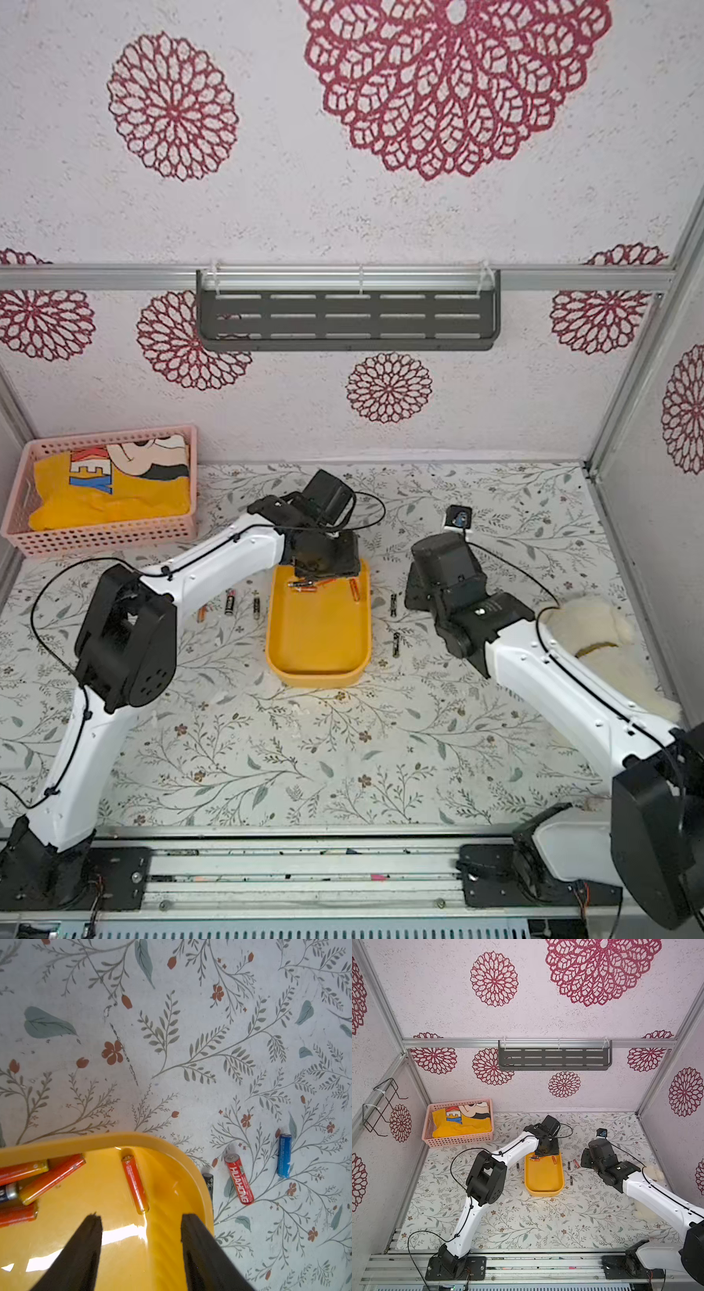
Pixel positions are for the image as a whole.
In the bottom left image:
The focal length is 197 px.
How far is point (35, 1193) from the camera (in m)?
0.127
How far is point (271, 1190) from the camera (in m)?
0.211
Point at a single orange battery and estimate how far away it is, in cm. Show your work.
Position in the image: (135, 1183)
Edges: (126, 1155), (144, 1213)
Span in the image = sqrt((144 - 126)^2 + (1213 - 1155)^2) = 61 px
Real span ≈ 4.7 cm
Distance from the camera = focal length * real span / span in the image = 197 * 4.7 / 61 = 15.2 cm
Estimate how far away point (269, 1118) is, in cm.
20.1
